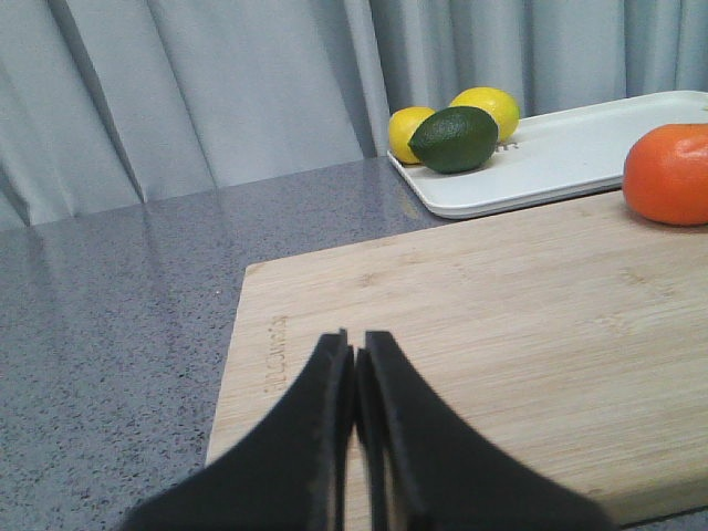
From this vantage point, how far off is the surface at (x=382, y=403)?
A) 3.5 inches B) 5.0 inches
A
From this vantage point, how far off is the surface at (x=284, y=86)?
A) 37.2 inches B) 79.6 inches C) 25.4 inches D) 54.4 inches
C
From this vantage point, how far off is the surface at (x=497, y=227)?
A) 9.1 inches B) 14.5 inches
B
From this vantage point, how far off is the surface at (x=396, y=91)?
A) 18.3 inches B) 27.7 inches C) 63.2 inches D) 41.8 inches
B
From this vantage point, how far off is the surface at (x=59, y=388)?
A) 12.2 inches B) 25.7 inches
A
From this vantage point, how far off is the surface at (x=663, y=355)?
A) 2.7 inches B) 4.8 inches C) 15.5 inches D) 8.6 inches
D
